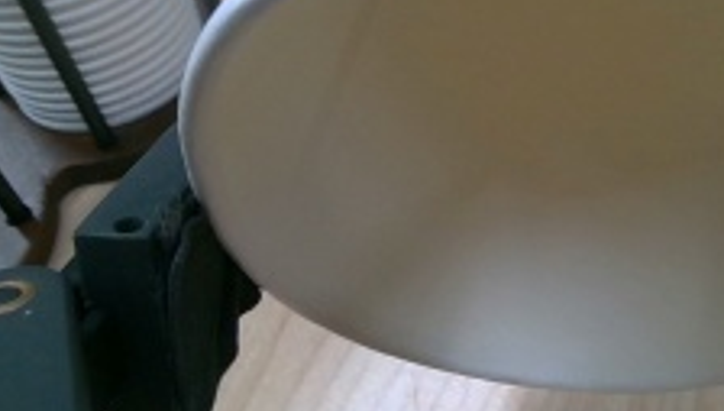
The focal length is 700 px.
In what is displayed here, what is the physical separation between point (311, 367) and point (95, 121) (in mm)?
116

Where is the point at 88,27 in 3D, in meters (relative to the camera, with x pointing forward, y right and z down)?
(0.232, -0.089, -0.058)

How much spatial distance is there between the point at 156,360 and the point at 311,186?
2.6 cm

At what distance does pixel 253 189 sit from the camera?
74mm

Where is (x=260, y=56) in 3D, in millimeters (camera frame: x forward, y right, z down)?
(61, -9, -13)

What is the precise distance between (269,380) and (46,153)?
12.3 cm

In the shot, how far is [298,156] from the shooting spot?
70 millimetres

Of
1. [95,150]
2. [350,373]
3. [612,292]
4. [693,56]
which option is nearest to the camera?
[693,56]

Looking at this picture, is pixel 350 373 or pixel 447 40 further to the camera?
pixel 350 373

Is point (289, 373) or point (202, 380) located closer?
point (202, 380)

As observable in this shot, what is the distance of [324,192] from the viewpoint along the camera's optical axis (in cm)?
7.3

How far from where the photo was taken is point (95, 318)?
0.250 ft

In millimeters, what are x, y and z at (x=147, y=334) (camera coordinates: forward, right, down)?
(79, -23, 14)

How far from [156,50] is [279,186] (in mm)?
199

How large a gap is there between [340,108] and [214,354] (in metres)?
0.041

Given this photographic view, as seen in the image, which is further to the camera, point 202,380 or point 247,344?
point 247,344

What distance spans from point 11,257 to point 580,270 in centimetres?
20.7

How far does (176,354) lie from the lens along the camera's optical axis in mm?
80

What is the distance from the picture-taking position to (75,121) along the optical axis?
26.0 cm

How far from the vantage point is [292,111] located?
65 millimetres

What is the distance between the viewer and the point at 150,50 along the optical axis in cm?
25.1

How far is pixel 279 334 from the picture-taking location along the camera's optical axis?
212mm

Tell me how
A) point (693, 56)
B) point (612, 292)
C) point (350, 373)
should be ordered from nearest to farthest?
point (693, 56) → point (612, 292) → point (350, 373)
